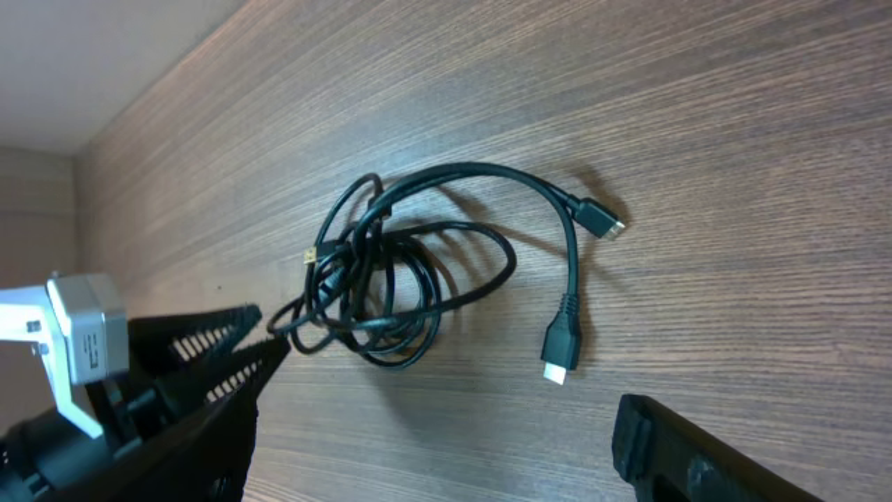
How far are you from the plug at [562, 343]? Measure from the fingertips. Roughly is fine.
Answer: 0.18m
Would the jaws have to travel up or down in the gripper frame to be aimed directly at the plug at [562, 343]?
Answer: down
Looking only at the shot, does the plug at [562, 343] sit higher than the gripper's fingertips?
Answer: yes
